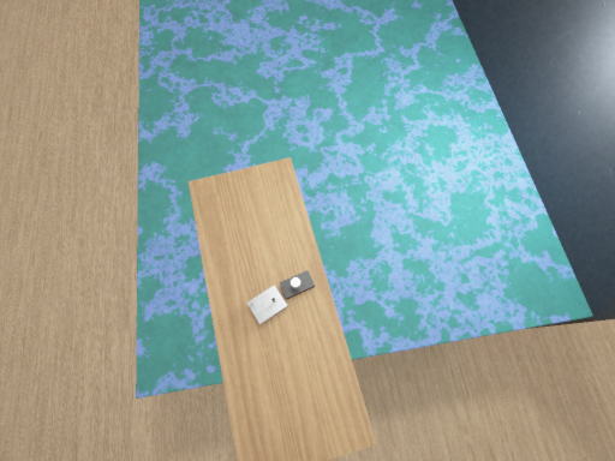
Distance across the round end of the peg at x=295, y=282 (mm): 19 millimetres
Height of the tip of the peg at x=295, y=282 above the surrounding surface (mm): 31 millimetres
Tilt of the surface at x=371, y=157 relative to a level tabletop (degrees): 0 deg
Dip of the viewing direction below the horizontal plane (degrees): 70 deg
